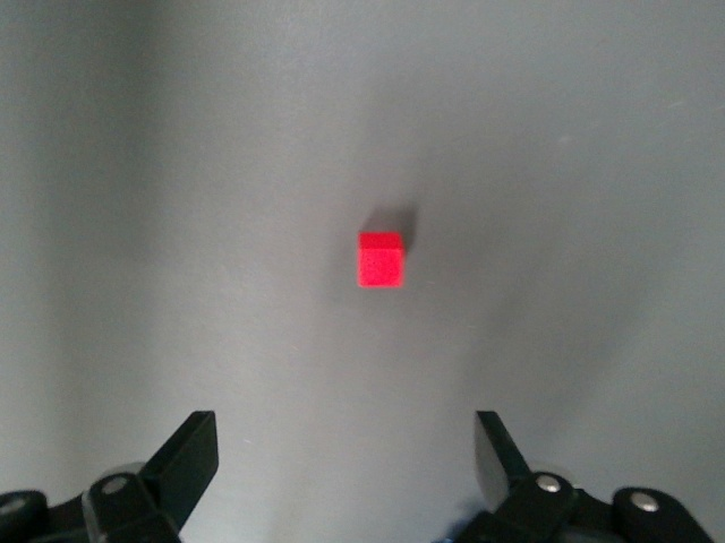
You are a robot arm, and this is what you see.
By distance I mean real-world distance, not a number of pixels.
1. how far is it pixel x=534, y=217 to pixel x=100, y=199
365 millimetres or so.
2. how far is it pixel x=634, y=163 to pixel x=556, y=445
323 millimetres or so.
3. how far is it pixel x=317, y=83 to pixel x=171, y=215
164 millimetres or so.
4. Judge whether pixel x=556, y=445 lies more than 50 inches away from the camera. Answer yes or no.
No.
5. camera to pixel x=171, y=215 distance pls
Pixel x=171, y=215 sits about 369 millimetres away.
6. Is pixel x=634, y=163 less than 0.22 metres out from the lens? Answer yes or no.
No.
